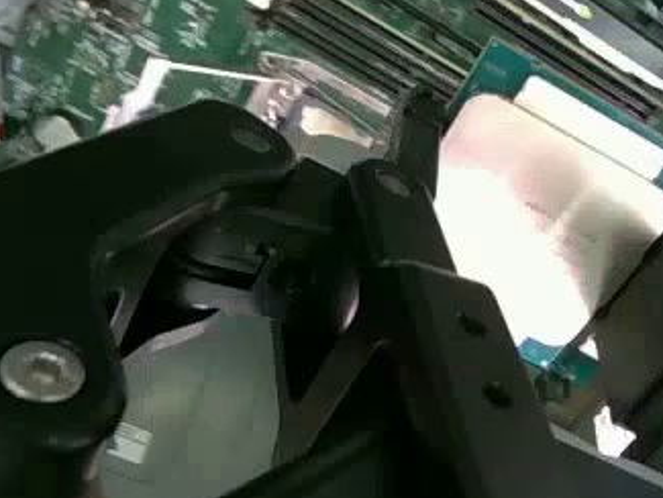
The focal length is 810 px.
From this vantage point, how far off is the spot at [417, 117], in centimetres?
14.3 centimetres

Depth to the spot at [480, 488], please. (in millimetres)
68 millimetres

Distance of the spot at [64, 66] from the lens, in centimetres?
32.3 centimetres

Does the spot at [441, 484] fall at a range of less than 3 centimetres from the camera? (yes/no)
no

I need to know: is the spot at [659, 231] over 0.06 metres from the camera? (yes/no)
yes

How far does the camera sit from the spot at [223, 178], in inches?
4.0 inches

